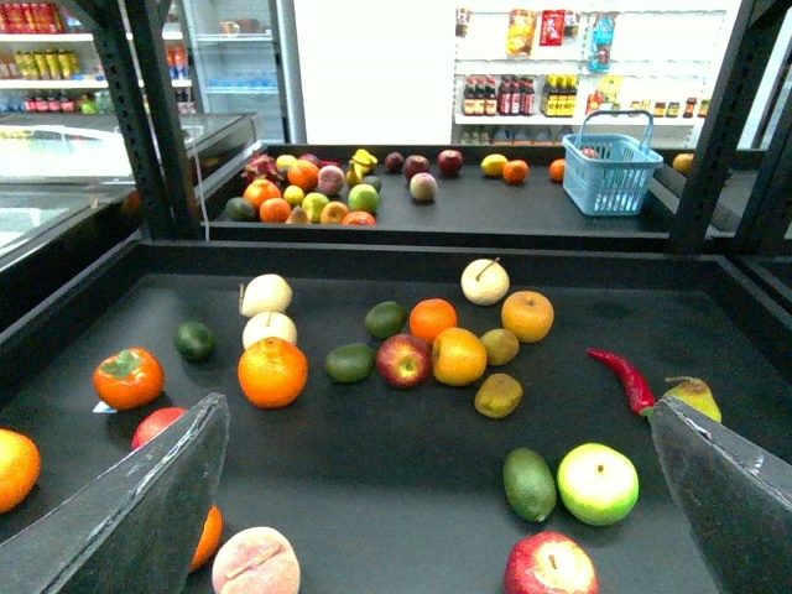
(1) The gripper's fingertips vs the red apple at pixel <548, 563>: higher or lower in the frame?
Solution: higher
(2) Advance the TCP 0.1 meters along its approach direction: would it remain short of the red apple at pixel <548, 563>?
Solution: yes
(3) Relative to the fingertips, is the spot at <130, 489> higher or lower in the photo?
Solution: lower
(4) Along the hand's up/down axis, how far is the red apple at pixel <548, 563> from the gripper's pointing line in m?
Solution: down 0.350 meters
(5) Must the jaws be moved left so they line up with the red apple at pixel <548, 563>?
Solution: no
